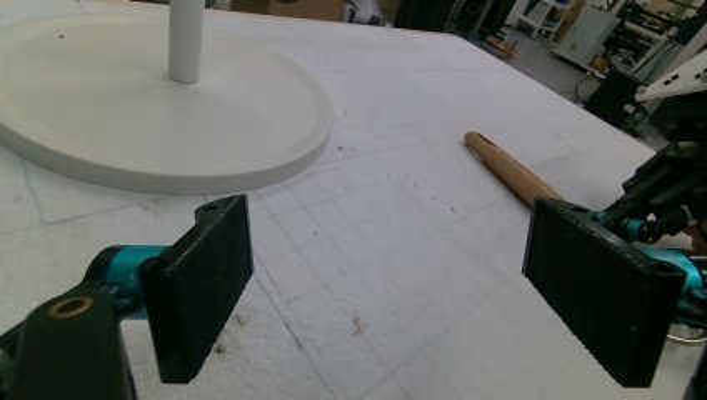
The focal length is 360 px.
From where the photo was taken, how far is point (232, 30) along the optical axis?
36.1cm

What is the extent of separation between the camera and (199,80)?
248 millimetres

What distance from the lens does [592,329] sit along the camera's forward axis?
7.5 cm

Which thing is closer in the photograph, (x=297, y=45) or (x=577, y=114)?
(x=297, y=45)

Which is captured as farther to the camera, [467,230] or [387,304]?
[467,230]

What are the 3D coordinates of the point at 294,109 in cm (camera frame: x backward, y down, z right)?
(-26.0, -6.5, -4.3)

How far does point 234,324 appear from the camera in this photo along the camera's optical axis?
141 millimetres

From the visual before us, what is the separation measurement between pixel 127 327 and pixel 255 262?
60mm

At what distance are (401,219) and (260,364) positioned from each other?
12.0 cm

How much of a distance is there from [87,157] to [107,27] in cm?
15.5

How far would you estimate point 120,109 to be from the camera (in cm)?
20.0

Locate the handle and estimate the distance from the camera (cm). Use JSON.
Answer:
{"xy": [507, 170], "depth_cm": 29.2}

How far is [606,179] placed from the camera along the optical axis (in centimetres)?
38.1

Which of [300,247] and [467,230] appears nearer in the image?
[300,247]

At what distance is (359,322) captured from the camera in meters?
0.160

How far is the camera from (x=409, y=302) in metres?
0.177

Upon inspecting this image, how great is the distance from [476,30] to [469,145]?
152.07 inches

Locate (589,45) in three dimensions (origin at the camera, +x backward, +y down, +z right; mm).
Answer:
(-4722, -2033, 3101)
